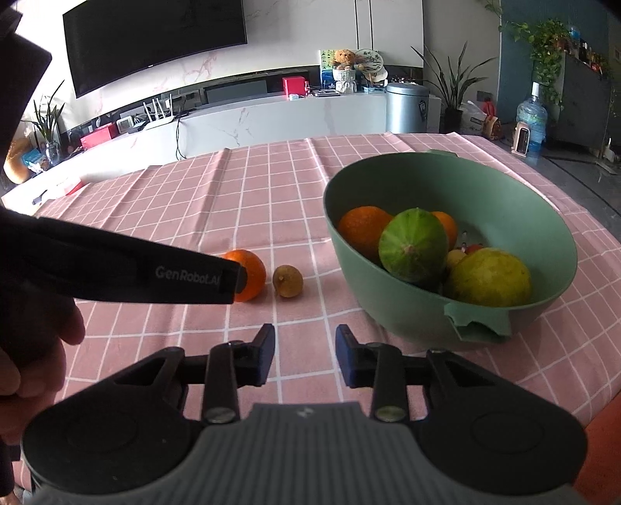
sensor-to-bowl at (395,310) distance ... 14.7 centimeters.
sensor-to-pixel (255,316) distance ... 22.1 centimeters.
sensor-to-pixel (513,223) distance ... 21.5 centimeters.
